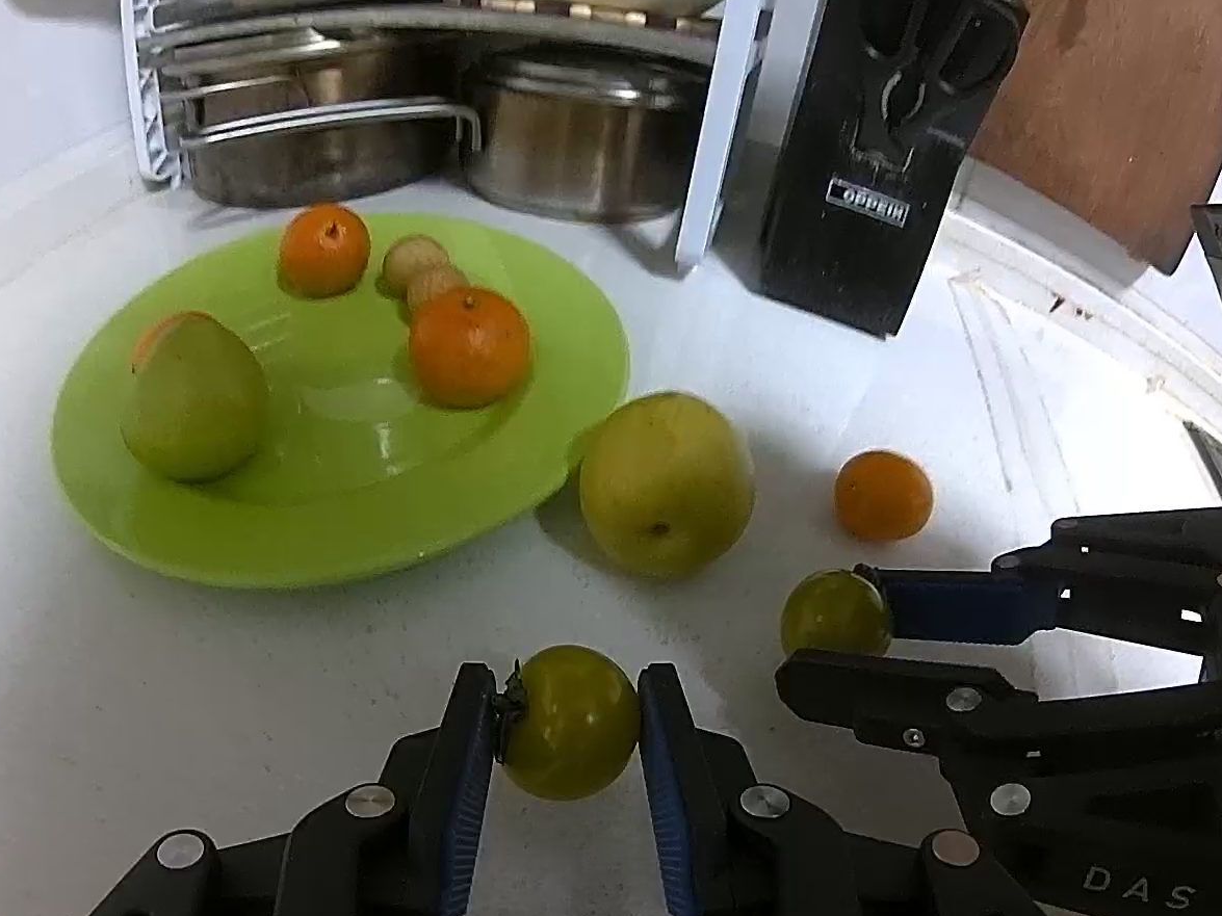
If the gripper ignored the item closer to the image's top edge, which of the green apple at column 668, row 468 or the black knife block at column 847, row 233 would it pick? The green apple.
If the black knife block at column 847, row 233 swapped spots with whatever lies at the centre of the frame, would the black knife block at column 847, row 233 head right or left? Left.
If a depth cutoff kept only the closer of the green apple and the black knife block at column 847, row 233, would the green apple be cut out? No.
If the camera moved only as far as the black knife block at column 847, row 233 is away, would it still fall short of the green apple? No.
